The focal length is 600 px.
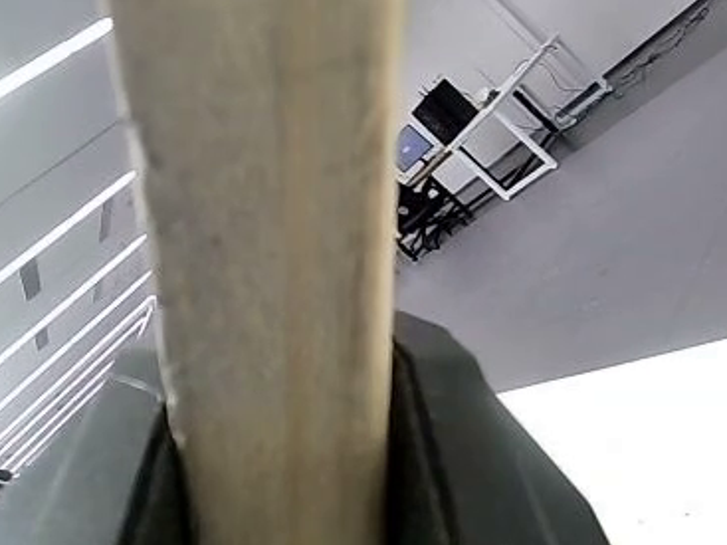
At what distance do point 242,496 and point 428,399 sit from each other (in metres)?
0.02

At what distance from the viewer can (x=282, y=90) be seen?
0.05 meters

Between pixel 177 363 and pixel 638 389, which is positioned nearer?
pixel 177 363

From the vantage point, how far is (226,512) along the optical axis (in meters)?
0.07

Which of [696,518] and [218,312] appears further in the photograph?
[696,518]

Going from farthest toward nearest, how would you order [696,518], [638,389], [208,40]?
[638,389] > [696,518] > [208,40]

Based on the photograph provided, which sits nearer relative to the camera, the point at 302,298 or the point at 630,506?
the point at 302,298

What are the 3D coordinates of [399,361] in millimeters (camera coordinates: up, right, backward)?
(-11, 4, -72)

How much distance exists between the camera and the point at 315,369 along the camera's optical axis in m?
0.06

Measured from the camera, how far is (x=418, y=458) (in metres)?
0.06

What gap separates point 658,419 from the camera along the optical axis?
0.45 m

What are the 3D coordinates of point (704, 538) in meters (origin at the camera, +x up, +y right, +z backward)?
(-0.144, 0.184, -0.345)

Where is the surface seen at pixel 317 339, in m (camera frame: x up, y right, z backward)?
(-0.007, -0.005, -0.060)

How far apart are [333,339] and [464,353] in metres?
0.02

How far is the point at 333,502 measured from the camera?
6.7 cm

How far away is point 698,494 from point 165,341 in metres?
0.40

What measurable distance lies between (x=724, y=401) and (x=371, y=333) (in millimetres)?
429

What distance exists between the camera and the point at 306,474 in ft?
0.21

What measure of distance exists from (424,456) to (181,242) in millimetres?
32

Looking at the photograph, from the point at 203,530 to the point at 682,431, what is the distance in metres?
0.43

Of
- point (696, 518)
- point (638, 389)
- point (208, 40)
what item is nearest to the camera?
point (208, 40)

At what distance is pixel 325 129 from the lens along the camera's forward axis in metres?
0.06

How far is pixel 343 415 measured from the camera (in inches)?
2.49
